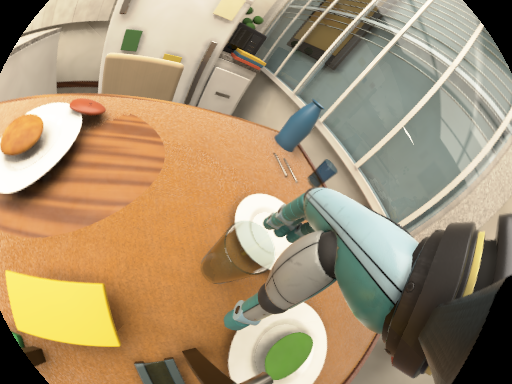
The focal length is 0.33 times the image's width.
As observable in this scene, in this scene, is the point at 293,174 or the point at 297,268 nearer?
the point at 297,268

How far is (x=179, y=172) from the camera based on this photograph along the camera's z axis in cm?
35.7

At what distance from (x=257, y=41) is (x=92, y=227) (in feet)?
5.107

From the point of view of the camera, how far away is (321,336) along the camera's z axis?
0.265 metres

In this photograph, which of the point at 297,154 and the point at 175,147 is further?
the point at 297,154

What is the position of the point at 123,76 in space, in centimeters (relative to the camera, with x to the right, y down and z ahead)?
(-62.2, -54.2, 49.2)

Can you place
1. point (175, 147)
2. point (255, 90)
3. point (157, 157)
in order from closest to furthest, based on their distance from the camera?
point (157, 157)
point (175, 147)
point (255, 90)

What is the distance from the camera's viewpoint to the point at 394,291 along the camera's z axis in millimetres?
37

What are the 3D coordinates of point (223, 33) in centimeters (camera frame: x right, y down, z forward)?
(-21.5, -104.8, 76.3)

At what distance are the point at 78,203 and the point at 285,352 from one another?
0.452 m

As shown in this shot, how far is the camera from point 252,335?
0.217m

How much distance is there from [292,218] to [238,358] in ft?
0.813

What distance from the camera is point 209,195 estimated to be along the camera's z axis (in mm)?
367

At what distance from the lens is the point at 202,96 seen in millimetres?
1150

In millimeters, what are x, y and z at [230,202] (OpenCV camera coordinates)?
(-59, 24, 388)

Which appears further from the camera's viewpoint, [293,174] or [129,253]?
[293,174]

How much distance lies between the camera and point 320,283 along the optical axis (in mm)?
76

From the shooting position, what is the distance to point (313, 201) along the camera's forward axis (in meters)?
0.117

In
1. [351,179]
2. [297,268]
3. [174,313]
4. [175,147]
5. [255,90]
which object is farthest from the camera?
[255,90]

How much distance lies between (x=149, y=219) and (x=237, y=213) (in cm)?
18.0

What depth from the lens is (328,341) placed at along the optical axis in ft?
0.911

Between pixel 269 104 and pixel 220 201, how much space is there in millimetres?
1241

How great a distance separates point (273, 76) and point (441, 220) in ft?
4.756
